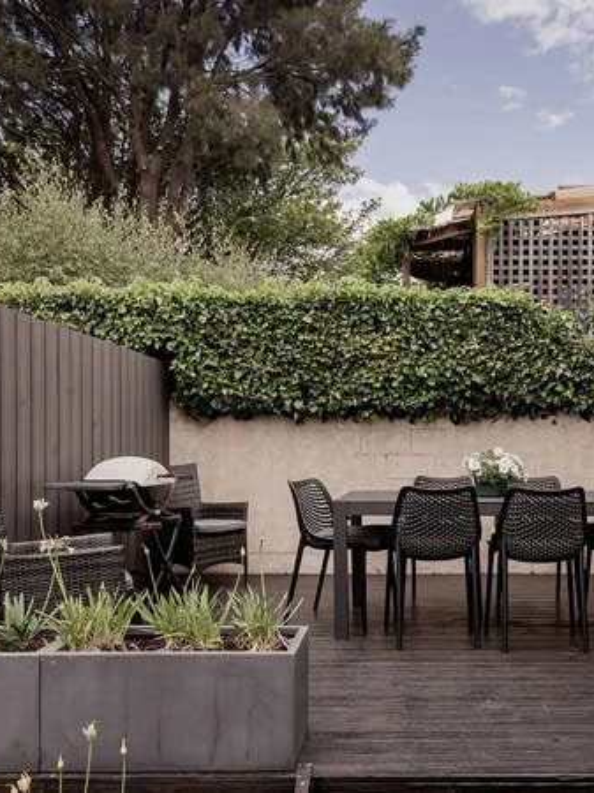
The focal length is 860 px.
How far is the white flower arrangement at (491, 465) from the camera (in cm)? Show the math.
Edge pixels: (463, 465), (523, 465)
Physical size ≈ 35.7 cm
Size in pixels = 523 - 463 = 60 px
Distance = focal length × physical size / size in pixels = 860 × 35.7 / 60 = 511.7 cm
